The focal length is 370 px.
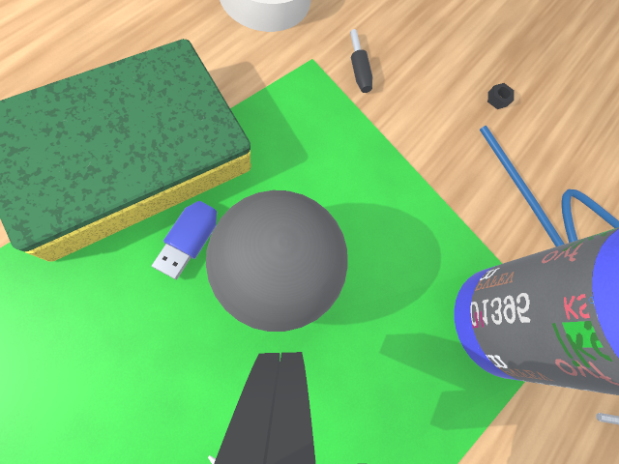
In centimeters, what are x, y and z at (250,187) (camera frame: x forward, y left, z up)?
(18.8, 3.0, 2.3)

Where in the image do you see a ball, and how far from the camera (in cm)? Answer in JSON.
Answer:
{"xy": [277, 261], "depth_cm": 12.2}

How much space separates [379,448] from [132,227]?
0.151m

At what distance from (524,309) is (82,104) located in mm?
198

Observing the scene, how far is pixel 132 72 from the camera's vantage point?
168 millimetres

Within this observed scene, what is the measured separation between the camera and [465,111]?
0.222 m

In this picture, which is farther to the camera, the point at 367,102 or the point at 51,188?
the point at 367,102

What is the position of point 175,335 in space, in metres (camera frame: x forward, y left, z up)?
(0.163, 0.059, -0.046)

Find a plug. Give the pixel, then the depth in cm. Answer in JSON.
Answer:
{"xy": [186, 239], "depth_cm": 16.6}

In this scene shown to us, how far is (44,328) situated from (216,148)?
4.17 inches

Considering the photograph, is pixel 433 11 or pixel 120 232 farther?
pixel 433 11

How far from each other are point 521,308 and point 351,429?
3.46 inches

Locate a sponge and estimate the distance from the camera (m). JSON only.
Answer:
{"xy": [113, 149], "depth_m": 0.156}

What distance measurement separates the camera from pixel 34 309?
0.158 meters

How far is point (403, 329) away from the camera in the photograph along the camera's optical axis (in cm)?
17.8

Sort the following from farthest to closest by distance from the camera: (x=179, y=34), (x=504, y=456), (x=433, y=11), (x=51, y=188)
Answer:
(x=433, y=11), (x=179, y=34), (x=504, y=456), (x=51, y=188)

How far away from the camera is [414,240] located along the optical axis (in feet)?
0.631

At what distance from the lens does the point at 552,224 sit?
20.8 cm

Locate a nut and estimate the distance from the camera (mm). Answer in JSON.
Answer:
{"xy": [501, 92], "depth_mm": 227}

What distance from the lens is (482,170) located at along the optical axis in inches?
8.33

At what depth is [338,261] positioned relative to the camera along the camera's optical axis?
0.134m
